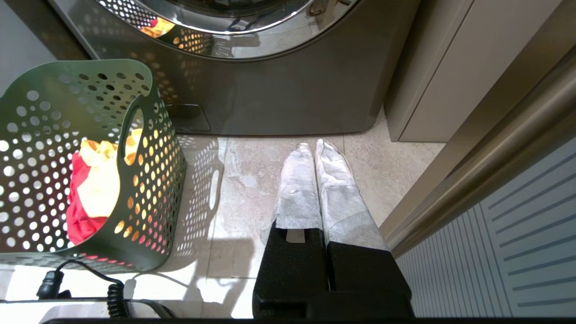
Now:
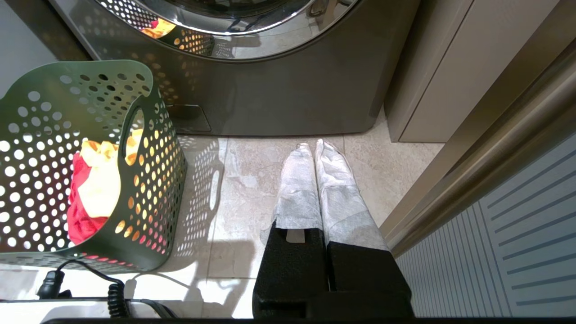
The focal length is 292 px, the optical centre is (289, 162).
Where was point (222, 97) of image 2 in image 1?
[222, 97]
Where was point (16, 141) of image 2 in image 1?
[15, 141]
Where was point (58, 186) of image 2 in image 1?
[57, 186]
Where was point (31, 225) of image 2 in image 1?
[30, 225]
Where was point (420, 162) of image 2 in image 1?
[420, 161]
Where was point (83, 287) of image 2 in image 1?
[82, 287]
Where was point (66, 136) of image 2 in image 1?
[65, 135]
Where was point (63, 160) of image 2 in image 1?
[62, 160]
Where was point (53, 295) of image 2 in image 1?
[52, 296]
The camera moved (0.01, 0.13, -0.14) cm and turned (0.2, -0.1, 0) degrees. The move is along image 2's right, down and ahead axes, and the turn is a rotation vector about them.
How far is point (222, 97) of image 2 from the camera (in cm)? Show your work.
In image 1: (222, 97)
Lens distortion: small
With the camera's turn undone = (222, 97) rotated by (-0.2, 0.1, 0) degrees = (223, 98)
Shift in x = 223 - 222 = 1 px, too small to triangulate
Depth by eye ≈ 69.8 cm
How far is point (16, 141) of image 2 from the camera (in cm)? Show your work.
In image 1: (15, 141)
Lens distortion: small
With the camera's turn undone = (15, 141) rotated by (-0.2, 0.1, 0) degrees = (16, 142)
Shift in y = 142 - 141 = 1 px, too small to triangulate
Depth by eye ≈ 54.6 cm
